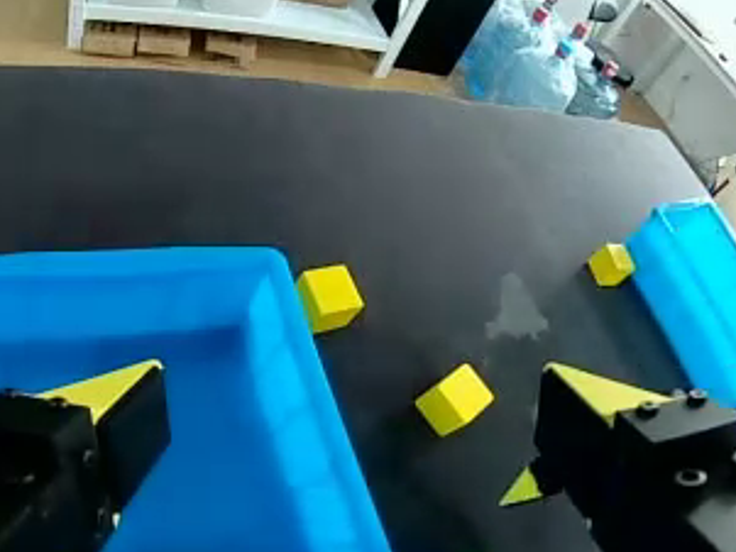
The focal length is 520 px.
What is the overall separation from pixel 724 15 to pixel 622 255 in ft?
11.43

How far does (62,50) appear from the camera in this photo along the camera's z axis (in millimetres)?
1263

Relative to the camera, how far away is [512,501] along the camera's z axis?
10.18 inches

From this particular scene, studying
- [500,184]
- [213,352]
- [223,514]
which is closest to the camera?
[223,514]

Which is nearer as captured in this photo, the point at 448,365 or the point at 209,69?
the point at 448,365

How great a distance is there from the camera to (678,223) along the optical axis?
540 millimetres

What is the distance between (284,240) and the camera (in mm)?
346

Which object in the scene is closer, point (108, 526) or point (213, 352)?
point (108, 526)

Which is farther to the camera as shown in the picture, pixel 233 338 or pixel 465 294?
pixel 465 294

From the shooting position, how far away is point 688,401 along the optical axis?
7.5 centimetres

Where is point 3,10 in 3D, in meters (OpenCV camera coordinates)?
(-1.219, -0.819, 1.218)

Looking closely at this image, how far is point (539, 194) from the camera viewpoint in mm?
508

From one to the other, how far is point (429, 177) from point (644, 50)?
10.548ft

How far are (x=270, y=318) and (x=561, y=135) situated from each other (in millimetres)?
503

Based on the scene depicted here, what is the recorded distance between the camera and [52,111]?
1.020 feet

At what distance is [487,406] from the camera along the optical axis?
1.125ft

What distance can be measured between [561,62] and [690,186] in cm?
108.3

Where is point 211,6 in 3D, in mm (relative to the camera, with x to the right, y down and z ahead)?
(-478, -804, 1350)

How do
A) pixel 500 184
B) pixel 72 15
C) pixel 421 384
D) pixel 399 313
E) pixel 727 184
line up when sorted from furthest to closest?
pixel 727 184
pixel 72 15
pixel 500 184
pixel 399 313
pixel 421 384

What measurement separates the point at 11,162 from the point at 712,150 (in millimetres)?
3397

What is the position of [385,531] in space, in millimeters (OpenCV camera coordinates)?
(10, 147, 268)

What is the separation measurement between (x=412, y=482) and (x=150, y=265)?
19.2cm

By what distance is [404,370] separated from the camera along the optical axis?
33.2 cm
